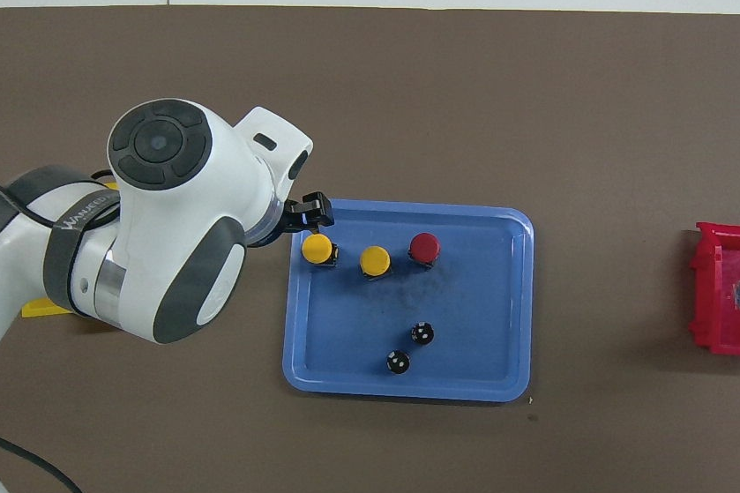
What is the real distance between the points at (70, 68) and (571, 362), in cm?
84.1
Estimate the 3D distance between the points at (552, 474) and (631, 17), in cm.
67.0
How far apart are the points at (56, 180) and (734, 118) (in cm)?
85.9
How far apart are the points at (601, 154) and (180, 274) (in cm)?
64.5
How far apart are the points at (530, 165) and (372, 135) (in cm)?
23.4
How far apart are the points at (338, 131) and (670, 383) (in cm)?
59.1
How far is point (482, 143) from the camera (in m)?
0.880
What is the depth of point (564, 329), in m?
0.845
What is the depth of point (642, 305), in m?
0.849
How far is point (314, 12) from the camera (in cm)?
89.0
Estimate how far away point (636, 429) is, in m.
0.833
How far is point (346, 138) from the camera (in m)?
0.879
